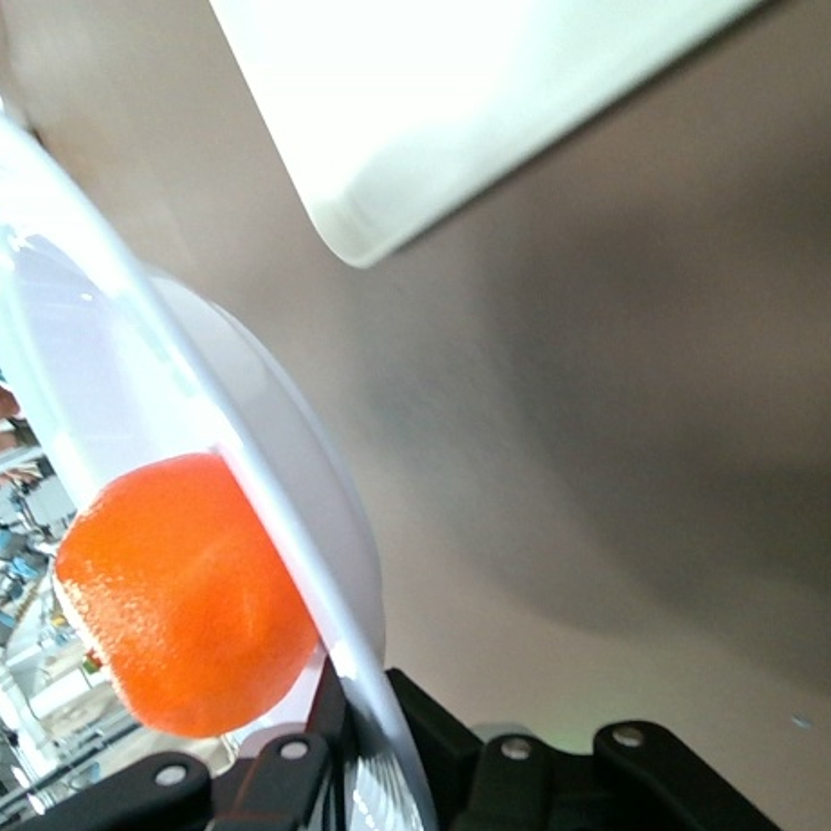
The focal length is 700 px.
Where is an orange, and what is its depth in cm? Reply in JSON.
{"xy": [177, 584], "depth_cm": 15.1}
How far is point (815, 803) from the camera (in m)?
0.242
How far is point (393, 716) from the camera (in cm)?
11.9
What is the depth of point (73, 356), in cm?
21.0
